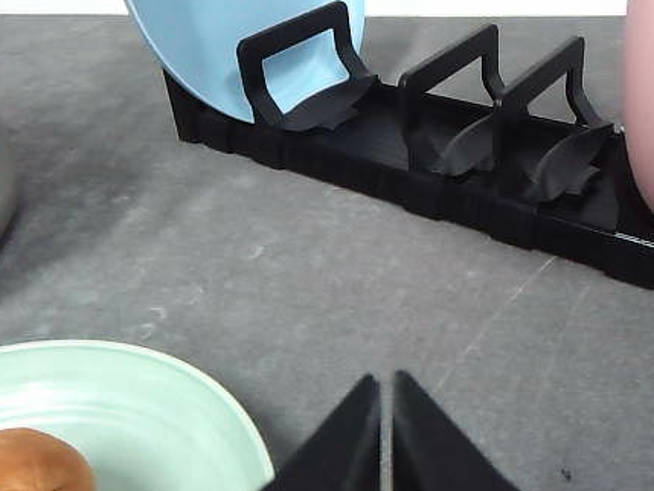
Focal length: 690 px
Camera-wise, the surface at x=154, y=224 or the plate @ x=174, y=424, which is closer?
Looks like the plate @ x=174, y=424.
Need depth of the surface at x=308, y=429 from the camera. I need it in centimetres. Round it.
27 cm or so.
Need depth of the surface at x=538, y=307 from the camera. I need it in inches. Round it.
About 13 in from the camera.
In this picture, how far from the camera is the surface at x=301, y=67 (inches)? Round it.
Approximately 20 in.
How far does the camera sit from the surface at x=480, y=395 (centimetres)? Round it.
It's 28 cm away.
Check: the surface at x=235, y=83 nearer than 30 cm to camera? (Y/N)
N
